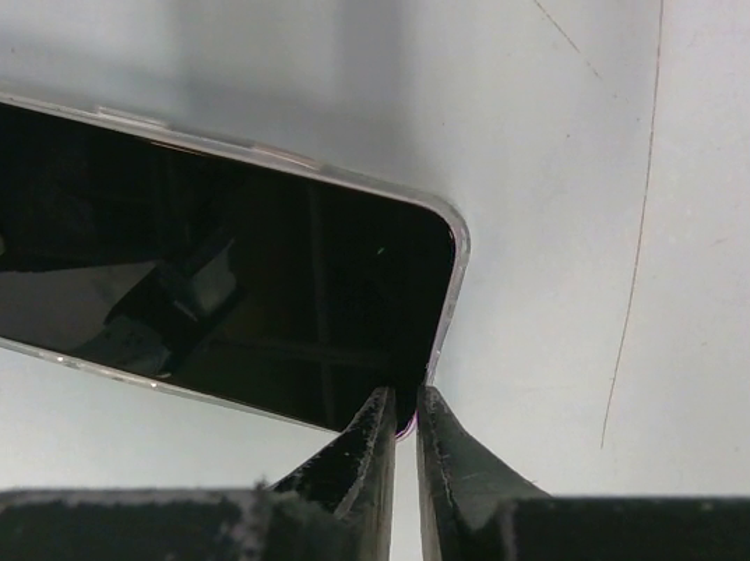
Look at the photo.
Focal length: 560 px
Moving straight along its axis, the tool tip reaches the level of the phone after 0.033m.
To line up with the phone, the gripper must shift left.
